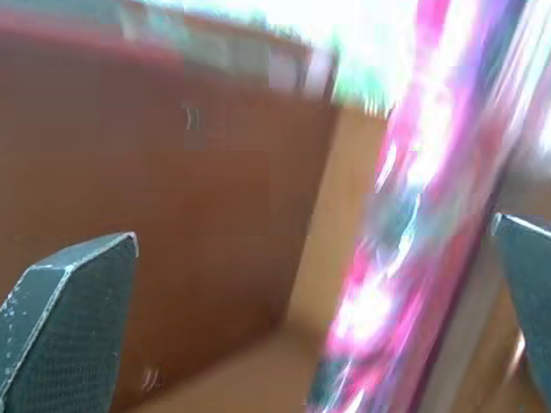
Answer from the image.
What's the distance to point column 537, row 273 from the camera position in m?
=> 0.089
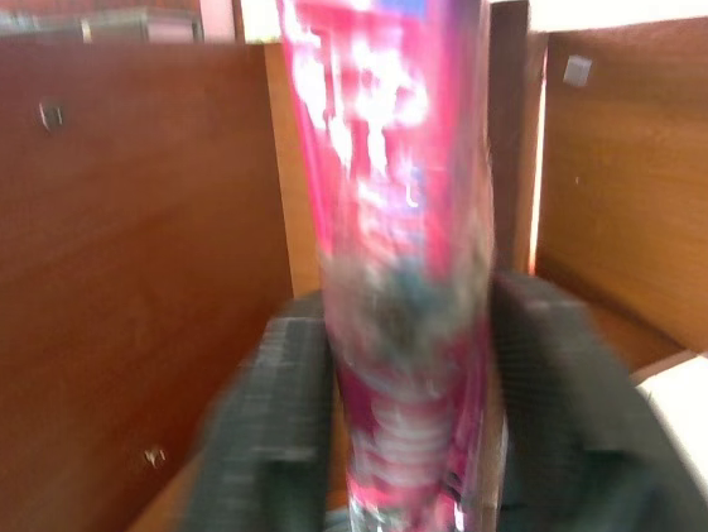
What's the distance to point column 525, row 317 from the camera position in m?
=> 0.075
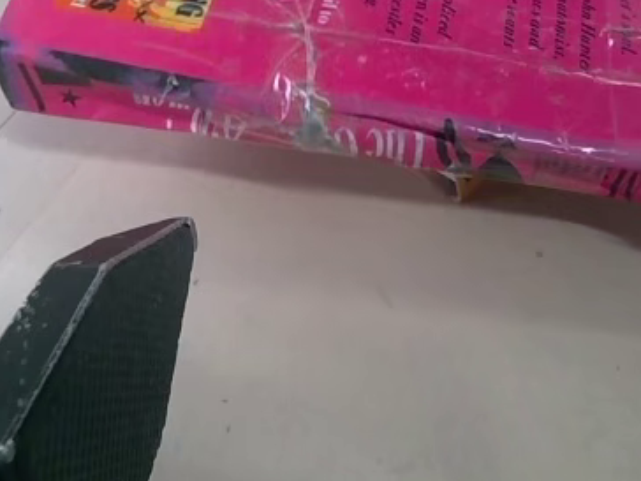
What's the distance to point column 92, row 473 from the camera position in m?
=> 0.071
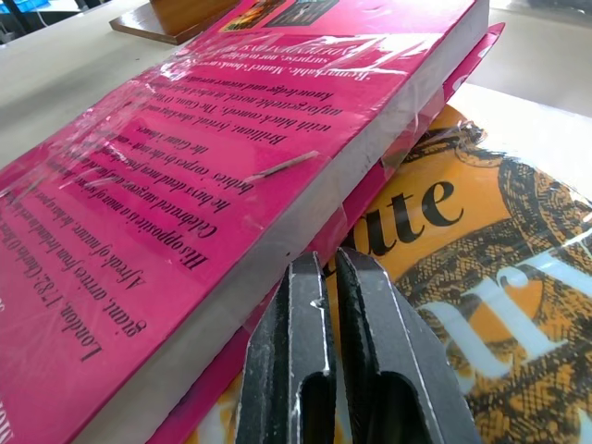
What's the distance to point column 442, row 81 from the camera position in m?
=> 0.133
